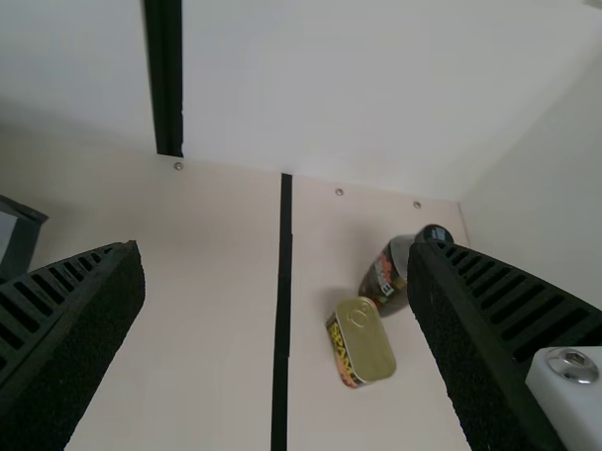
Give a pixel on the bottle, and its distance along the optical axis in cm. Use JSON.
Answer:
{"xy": [384, 276], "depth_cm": 45.9}

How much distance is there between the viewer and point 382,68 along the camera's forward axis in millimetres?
476

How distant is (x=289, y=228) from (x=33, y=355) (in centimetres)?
51.0

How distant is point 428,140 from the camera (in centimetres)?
57.4

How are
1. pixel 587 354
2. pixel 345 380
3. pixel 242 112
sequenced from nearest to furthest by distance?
1. pixel 587 354
2. pixel 345 380
3. pixel 242 112

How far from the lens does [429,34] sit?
0.44 m

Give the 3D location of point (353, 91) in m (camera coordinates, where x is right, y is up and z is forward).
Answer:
(0.069, 0.174, 0.503)

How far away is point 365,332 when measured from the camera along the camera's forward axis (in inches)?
18.32

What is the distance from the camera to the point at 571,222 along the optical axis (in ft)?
1.54

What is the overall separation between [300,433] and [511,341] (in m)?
0.42

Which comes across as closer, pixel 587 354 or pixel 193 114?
pixel 587 354

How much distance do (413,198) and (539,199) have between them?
7.91 inches

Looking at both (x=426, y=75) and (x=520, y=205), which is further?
(x=520, y=205)

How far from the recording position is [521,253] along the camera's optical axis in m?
0.54

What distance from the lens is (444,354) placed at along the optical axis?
0.09 metres

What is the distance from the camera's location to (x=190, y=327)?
18.29 inches

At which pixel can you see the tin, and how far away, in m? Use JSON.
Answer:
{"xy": [362, 342], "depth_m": 0.457}

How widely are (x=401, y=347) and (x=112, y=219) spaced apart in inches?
16.61

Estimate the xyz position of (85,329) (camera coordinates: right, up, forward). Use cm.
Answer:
(-4.6, -2.2, 8.3)
